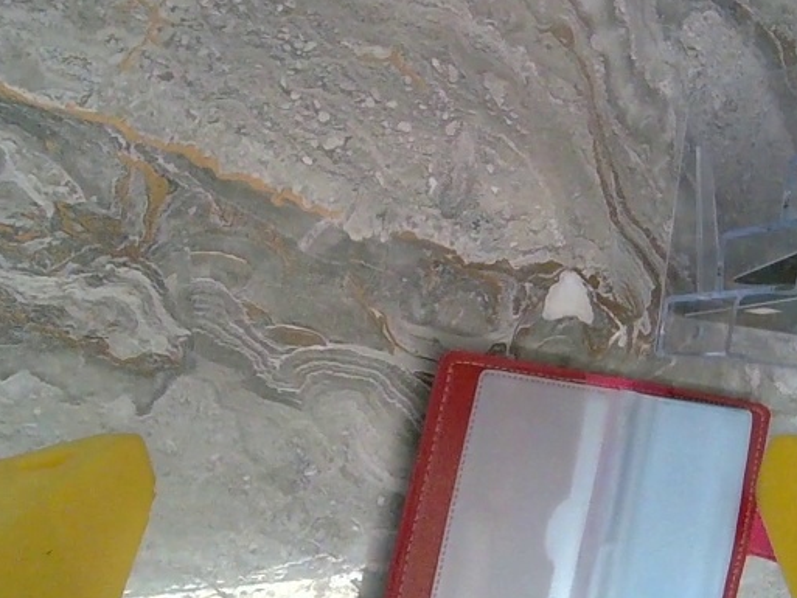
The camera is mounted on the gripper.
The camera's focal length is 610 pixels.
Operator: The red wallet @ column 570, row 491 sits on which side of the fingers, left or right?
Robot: Right
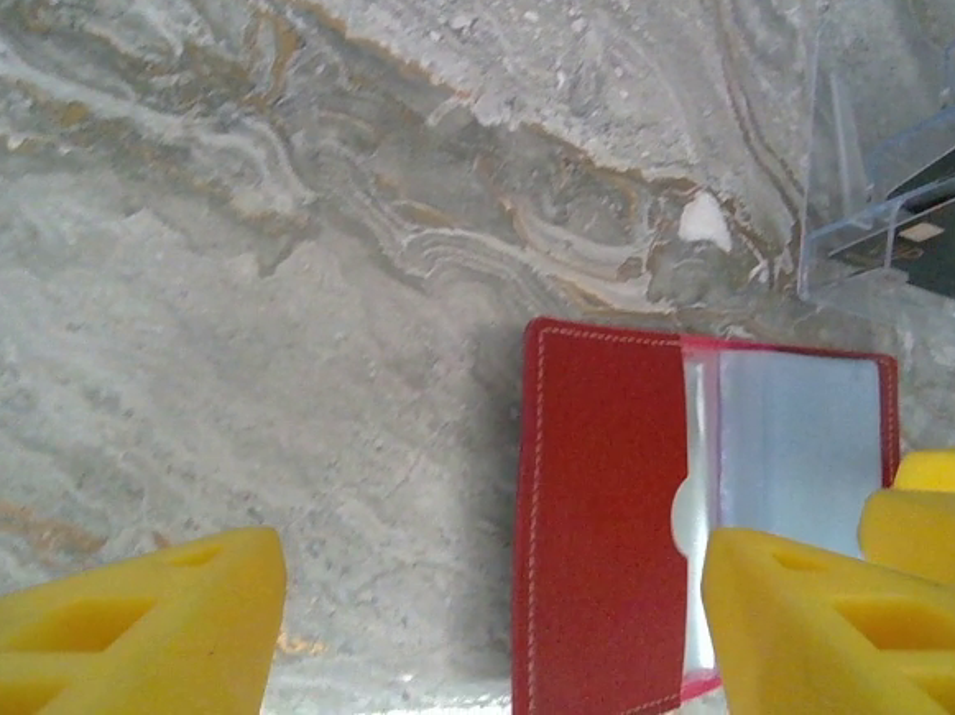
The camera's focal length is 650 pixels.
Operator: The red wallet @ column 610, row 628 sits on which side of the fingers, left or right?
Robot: Right
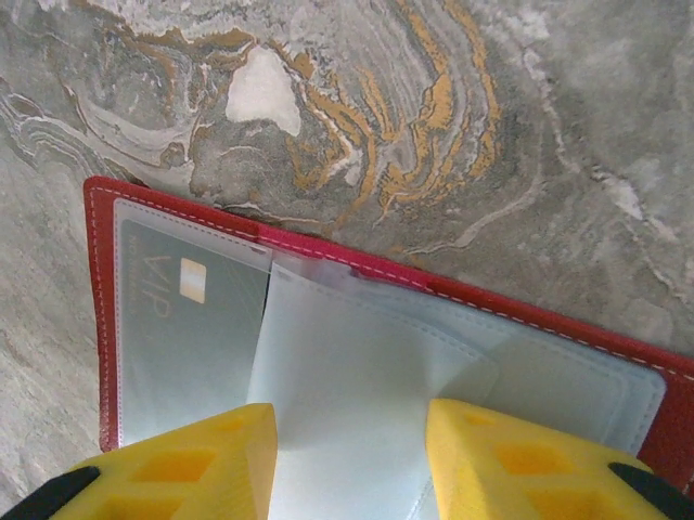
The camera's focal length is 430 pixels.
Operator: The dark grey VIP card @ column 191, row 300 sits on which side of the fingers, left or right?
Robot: Left
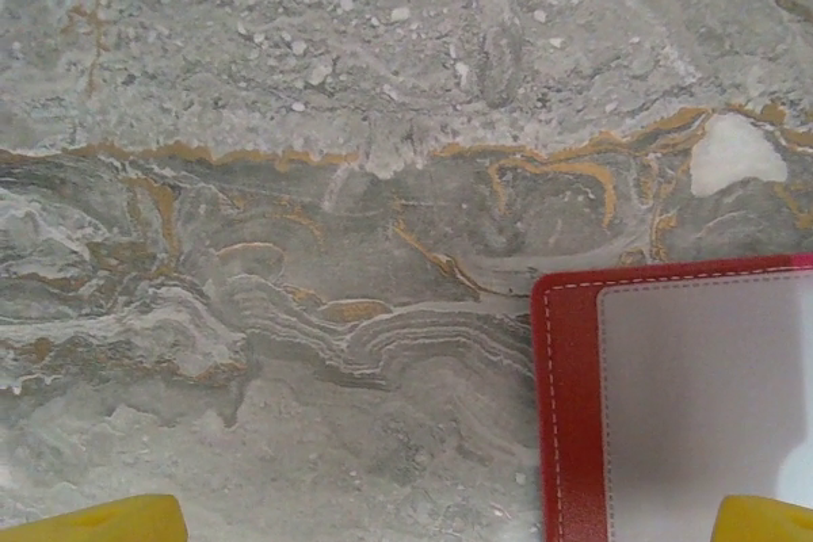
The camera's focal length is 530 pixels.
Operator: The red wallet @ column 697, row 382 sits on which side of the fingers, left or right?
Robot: Right
